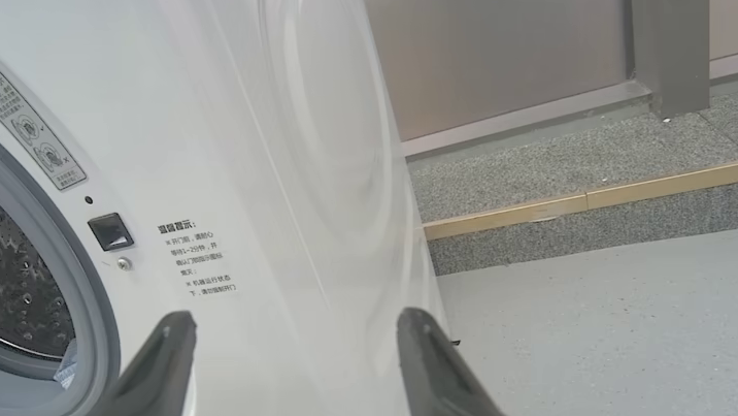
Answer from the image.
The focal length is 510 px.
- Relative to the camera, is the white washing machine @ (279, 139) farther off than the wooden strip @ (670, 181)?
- No
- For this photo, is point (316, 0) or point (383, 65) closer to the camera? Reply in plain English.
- Point (316, 0) sits closer.
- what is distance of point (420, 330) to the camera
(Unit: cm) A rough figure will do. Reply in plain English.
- Roughly 10 cm from the viewpoint.
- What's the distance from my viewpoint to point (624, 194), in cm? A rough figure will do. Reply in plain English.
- It's about 91 cm away.
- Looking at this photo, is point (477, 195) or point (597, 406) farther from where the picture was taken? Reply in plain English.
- Point (477, 195) is the farther one.
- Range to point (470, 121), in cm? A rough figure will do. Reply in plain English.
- Maybe 121 cm.
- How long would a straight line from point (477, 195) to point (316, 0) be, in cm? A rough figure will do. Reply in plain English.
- Just about 64 cm.
